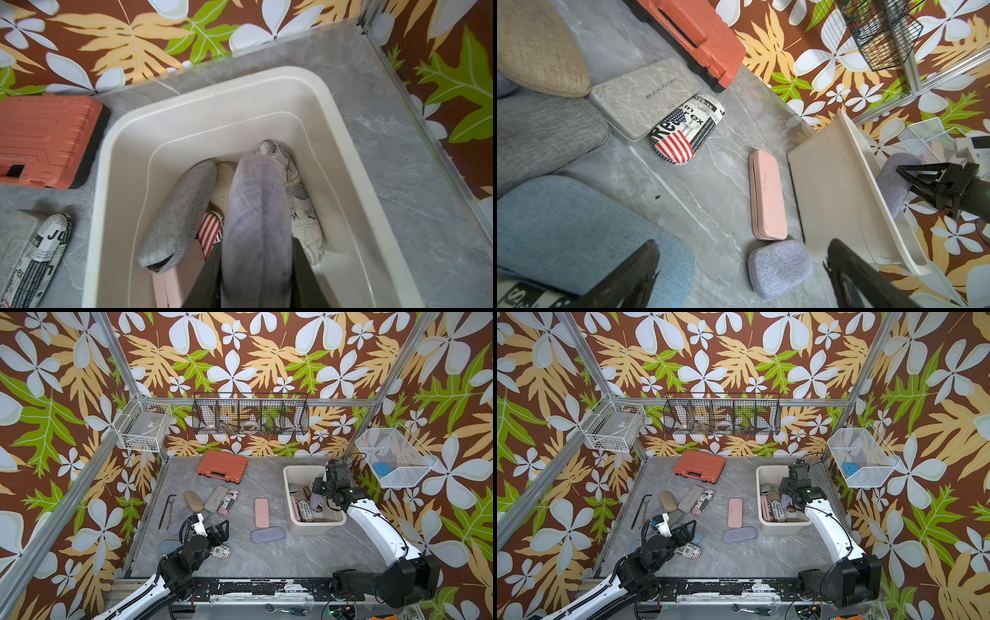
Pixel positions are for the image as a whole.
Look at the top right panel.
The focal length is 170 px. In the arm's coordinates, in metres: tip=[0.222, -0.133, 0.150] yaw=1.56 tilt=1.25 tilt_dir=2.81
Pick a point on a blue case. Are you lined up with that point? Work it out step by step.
Blue case: pixel (577, 229)
Where the gripper would land if lowered straight down: (646, 270)
Gap right in the image ≈ -0.069 m
Gap up in the image ≈ 0.018 m
Image right, in the arm's axes = (cos(yaw), sin(yaw)) = (cos(1.56), sin(1.56)) = (0.011, 1.000)
Image up, in the arm's axes = (-sin(yaw), cos(yaw)) = (-1.000, 0.011)
Move = gap right × image right + gap up × image up = -0.069 × (0.011, 1.000) + 0.018 × (-1.000, 0.011) = (-0.019, -0.069) m
New position = tip + move = (0.222, -0.133) + (-0.019, -0.069) = (0.203, -0.202) m
Distance to move = √((-0.019)² + (-0.069)²) = 0.072 m
Lined up (within 0.02 m)? 0.072 ≥ 0.02, so no
